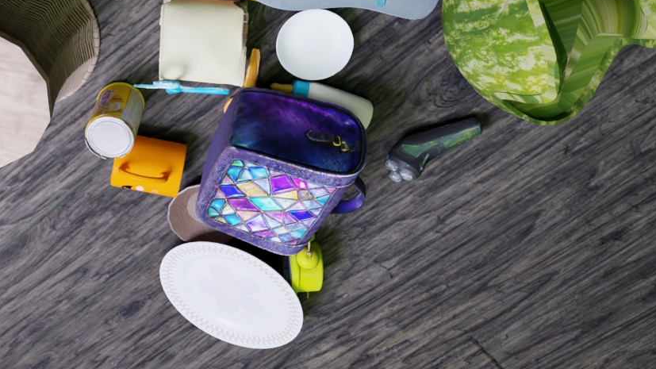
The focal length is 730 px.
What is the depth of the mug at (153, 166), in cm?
103.1
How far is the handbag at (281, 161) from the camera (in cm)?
99.7
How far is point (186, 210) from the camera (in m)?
1.099
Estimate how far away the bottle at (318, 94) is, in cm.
101.5
